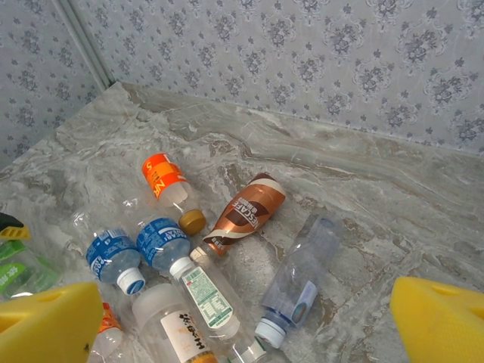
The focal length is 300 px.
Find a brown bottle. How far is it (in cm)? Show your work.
Position in the image: (246, 212)
Edges: (210, 248), (277, 181)
Apparent size = √((277 − 210)² + (248 − 181)²) = 95 px
Physical size ≈ 13.6 cm
Depth = focal length × physical size ÷ apparent size = 300 × 13.6 ÷ 95 = 42.9 cm
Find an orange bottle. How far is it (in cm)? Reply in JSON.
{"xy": [165, 175], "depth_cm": 47.6}
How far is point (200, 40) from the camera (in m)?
0.624
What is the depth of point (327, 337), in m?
0.350
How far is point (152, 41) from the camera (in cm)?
68.9
